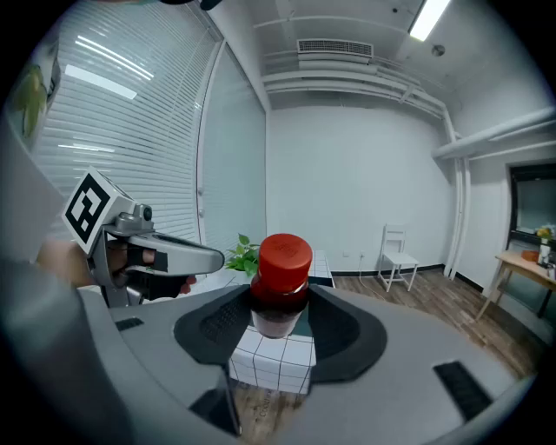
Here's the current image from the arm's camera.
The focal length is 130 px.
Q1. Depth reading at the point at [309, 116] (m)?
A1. 1.63 metres.

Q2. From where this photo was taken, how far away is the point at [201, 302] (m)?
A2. 0.07 metres.

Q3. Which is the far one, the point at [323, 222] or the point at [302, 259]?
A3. The point at [323, 222].

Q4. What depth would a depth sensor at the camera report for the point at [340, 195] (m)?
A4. 1.72 metres.

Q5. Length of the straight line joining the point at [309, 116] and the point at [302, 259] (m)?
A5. 2.27 metres.

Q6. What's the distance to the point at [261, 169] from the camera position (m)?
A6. 1.47 metres.

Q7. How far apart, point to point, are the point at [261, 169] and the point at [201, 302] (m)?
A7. 1.56 metres.

